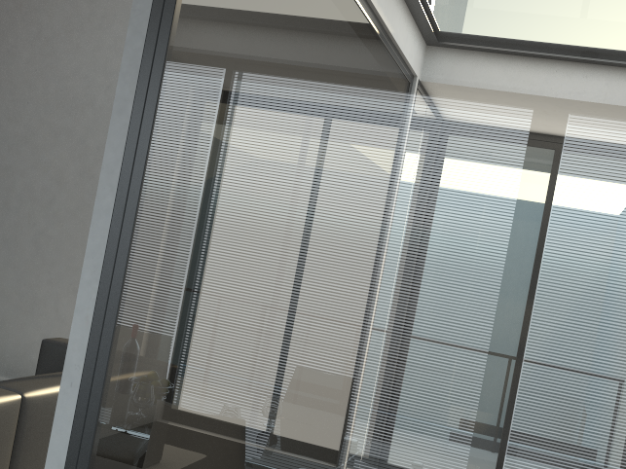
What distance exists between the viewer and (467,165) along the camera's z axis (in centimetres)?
179

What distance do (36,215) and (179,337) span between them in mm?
5704

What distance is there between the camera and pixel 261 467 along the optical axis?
6.11ft

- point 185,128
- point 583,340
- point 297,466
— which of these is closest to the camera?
point 583,340

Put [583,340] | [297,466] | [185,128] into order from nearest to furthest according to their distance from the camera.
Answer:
[583,340], [297,466], [185,128]

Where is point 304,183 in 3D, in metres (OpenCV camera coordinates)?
(-0.02, -0.11, 1.88)

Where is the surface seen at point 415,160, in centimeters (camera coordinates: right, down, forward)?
(21, -16, 182)

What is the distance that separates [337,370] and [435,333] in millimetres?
224

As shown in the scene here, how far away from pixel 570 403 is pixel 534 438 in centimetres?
10

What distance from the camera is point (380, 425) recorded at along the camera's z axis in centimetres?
180

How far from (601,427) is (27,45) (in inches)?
266

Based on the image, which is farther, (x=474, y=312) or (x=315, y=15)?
(x=315, y=15)

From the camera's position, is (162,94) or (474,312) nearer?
(474,312)

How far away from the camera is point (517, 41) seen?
5.84 feet

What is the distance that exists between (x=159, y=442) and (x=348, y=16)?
3.39ft

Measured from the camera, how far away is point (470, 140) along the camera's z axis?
1792 mm

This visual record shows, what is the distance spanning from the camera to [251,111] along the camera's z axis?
6.32 ft

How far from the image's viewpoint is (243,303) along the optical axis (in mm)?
1899

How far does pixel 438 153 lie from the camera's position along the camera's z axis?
1808 millimetres

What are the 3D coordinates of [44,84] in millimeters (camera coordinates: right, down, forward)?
(-2280, -1275, 7318)

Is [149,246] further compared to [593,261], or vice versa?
[149,246]

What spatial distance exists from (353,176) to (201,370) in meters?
0.55

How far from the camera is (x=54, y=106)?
728 cm
